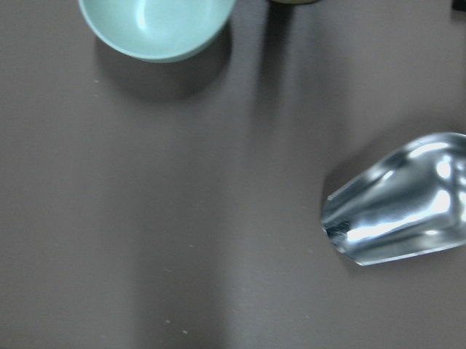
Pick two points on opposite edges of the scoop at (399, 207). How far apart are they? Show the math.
Physical size: about 9.5 cm
Endpoints: (388, 154), (410, 256)
Size in the image = sqrt((410 - 388)^2 + (256 - 154)^2) = 104 px
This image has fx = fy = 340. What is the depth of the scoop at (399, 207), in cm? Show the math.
Distance = focal length * physical size / size in the image = 340 * 9.5 / 104 = 31.1 cm
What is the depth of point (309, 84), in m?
0.321
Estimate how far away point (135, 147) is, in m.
0.324
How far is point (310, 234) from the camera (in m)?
0.317
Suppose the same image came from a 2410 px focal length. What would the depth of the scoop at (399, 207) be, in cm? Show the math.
Distance = focal length * physical size / size in the image = 2410 * 9.5 / 104 = 220.1 cm
